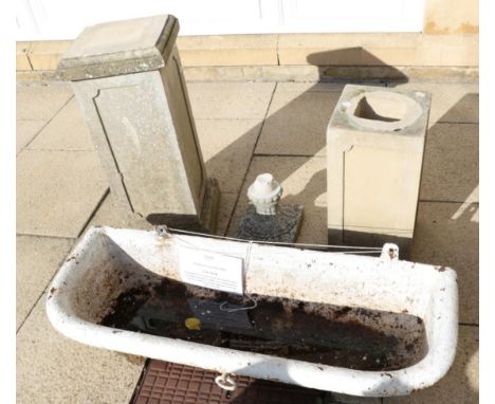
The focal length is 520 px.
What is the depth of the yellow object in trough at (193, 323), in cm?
280.1
